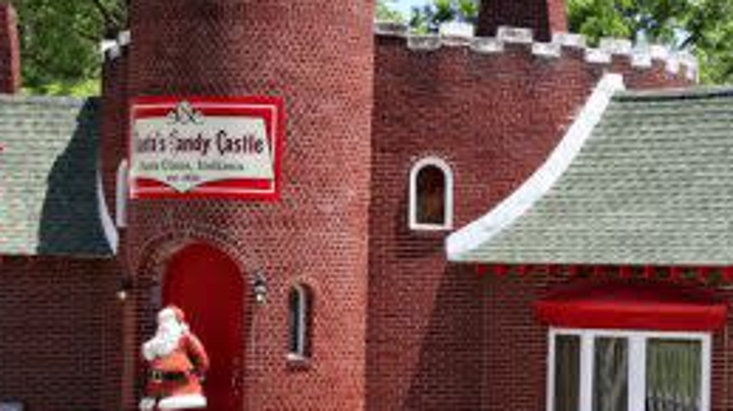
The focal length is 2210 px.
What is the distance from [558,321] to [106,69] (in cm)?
700

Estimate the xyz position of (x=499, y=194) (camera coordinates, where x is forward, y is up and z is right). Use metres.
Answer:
(28.19, 0.14, 1.70)

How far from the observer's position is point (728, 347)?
25.6 meters

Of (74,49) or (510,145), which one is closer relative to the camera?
(510,145)

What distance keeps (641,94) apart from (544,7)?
2.27 metres

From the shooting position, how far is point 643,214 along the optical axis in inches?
1059

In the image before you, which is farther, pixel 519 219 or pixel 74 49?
pixel 74 49

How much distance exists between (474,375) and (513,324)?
0.86 meters

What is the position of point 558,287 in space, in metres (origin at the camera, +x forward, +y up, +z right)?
(27.51, -1.02, 2.40)

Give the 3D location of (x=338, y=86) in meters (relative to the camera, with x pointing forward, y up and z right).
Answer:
(26.66, 1.44, -0.34)

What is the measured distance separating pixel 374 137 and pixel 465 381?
3336 millimetres

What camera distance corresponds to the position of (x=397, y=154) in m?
27.8

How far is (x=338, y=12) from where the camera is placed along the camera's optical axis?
26653 millimetres

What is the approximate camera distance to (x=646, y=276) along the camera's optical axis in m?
26.5

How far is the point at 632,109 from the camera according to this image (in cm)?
2882

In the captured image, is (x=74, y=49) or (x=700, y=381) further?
(x=74, y=49)

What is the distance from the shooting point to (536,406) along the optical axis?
91.0 ft

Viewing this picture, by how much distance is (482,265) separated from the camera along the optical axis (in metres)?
27.9

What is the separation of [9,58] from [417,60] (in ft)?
23.7

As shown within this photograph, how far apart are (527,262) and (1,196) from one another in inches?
281

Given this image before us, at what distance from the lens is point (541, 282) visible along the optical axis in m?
27.7
